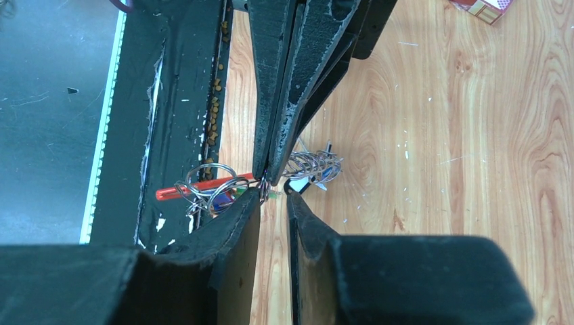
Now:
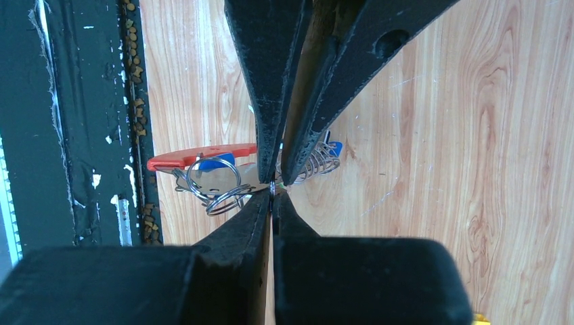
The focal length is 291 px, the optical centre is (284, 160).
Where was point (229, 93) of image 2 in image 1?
hidden
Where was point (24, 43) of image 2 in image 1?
[137, 109]
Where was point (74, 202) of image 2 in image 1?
[138, 241]
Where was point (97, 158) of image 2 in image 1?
[166, 204]
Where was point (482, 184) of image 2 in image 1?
[555, 277]
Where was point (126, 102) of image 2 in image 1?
[199, 159]
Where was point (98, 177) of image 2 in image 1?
[163, 221]
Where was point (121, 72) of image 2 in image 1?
[201, 135]
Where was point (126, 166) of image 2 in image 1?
[188, 214]
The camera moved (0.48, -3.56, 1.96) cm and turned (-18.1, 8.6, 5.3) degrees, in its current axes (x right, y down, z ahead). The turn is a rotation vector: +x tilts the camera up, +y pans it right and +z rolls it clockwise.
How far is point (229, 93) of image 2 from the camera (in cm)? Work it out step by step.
In image 1: hidden, so can't triangulate
Depth by eye ≈ 29.0 cm
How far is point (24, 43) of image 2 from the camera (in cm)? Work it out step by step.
In image 1: (137, 109)
Lens distortion: small
Corrected for the turn = (137, 109) rotated by (18.1, -8.6, -5.3) degrees = (45, 14)
Parallax in y = 14 - 43 = -29 px
Pixels from centre = 14 - 160 = -146 px
Depth = (focal length · move down - pixels from centre · move ahead) / parallax = (291 · (-3.56) - (-146) · 1.96) / (-29) = (-1035.96 - (-286.16)) / (-29) = -749.8 / (-29) = 25.9 cm
